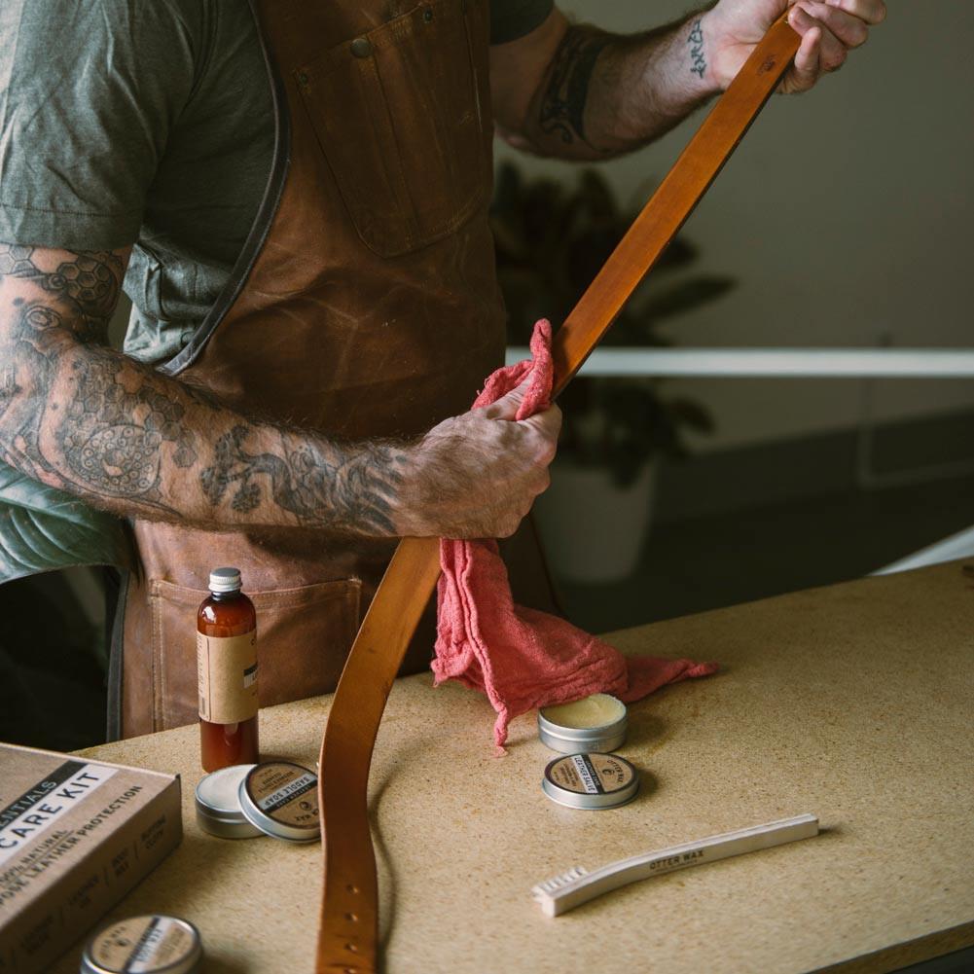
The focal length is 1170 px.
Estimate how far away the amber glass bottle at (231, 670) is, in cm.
108.9
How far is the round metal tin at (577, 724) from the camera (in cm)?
116.5
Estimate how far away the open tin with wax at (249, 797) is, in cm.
103.5
